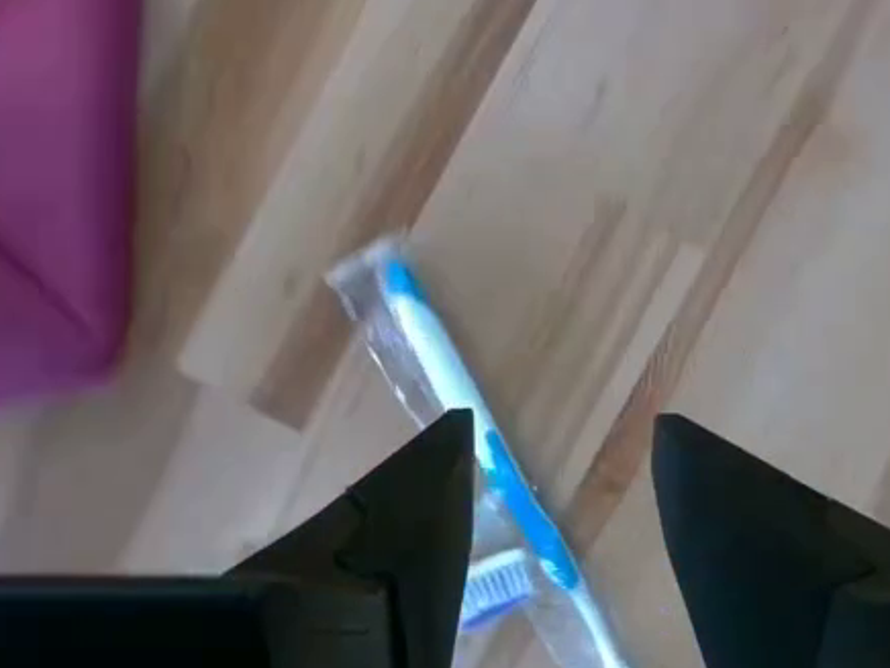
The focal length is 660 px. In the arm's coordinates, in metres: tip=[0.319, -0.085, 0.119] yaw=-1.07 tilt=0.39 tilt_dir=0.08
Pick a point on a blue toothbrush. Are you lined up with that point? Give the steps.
Blue toothbrush: at (439, 380)
Spot straight below the gripper: (476, 395)
Error right in the image: about -0.012 m
Error up in the image: about 0.004 m
Image right, in the arm's axes = (cos(yaw), sin(yaw)) = (cos(-1.07), sin(-1.07)) = (0.480, -0.877)
Image up, in the arm's axes = (-sin(yaw), cos(yaw)) = (0.877, 0.480)
Move = error right * image right + error up * image up = -0.012 * (0.480, -0.877) + 0.004 * (0.877, 0.480) = (-0.002, 0.012) m
Target = tip + move = (0.319, -0.085) + (-0.002, 0.012) = (0.317, -0.073) m
Length of the move = sqrt((-0.002)^2 + 0.012^2) = 0.012 m
Lined up (within 0.02 m)? 0.012 < 0.02, so yes
